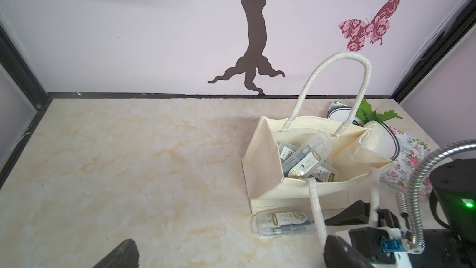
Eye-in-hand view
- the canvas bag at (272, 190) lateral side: Right
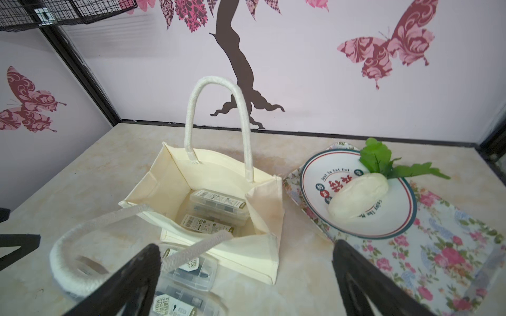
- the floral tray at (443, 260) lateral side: Right
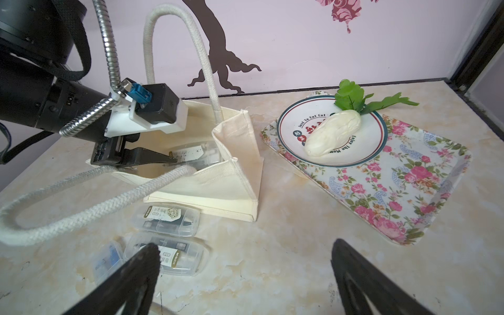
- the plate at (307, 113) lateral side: Right
